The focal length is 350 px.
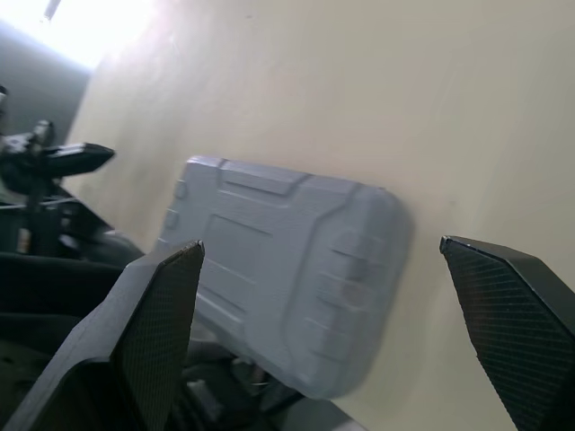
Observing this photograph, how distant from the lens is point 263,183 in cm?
23.6

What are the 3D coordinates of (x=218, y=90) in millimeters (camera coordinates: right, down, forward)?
(-76, -137, 384)

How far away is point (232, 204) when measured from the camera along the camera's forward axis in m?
0.254

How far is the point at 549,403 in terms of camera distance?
0.060 m

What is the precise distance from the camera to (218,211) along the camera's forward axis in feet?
0.859

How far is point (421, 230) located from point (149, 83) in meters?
0.469

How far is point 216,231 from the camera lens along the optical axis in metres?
0.258

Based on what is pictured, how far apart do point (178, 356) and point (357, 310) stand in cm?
12.8

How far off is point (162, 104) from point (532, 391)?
19.43 inches

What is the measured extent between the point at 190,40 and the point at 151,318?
0.487 metres

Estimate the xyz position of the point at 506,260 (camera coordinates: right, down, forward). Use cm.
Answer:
(4.4, 0.9, 7.1)

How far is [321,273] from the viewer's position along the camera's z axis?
0.632 ft

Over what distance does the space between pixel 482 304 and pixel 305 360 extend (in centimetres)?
12.6

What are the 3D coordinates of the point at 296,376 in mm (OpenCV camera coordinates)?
(4, 86, 188)

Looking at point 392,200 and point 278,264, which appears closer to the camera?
point 392,200

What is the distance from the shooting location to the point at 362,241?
184 mm

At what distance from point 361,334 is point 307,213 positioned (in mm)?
73

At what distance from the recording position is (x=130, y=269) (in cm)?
7.2

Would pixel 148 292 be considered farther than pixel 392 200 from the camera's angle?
No

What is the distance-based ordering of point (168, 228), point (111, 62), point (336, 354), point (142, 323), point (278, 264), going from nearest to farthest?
point (142, 323) < point (336, 354) < point (278, 264) < point (168, 228) < point (111, 62)

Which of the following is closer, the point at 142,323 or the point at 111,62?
the point at 142,323

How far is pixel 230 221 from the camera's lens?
251 millimetres

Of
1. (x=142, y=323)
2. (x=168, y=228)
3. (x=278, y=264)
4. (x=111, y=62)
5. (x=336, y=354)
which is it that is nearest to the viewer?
(x=142, y=323)
